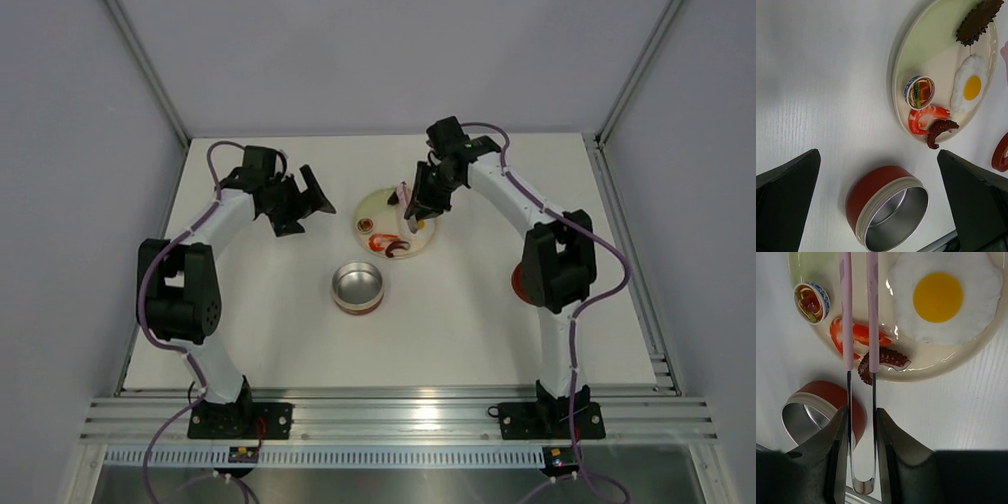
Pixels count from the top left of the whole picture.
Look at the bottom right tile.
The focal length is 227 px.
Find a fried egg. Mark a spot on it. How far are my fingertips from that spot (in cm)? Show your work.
Where the fingertips would meet: at (862, 411), depth ≈ 14.9 cm
Fried egg: at (940, 293), depth ≈ 17.7 cm
Forward = object depth − fingertip depth = 17.7 − 14.9 = 2.8 cm
Right of the fingertips ≈ 6.1 cm
Down from the fingertips ≈ -9.0 cm
Total distance = √(forward² + right² + down²) = √(2.8² + 6.1² + (-9.0)²) = 11.2 cm
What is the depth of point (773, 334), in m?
0.320
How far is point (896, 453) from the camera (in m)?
0.071
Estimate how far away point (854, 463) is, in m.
0.405
